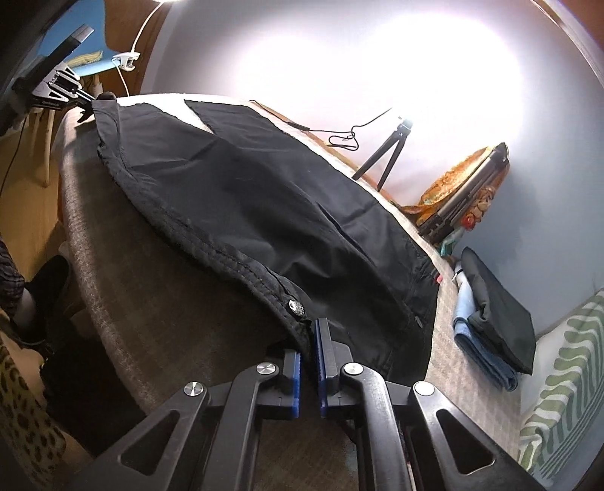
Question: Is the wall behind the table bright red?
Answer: No, the wall is a pale grayish color.

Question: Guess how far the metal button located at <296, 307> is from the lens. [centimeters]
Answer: 11.5 centimeters

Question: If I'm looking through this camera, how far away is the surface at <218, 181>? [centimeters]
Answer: 23.5 centimeters

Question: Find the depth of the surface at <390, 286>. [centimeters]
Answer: 27.3 centimeters

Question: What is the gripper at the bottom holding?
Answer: The edge of a black garment

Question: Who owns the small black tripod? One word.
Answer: Unknown

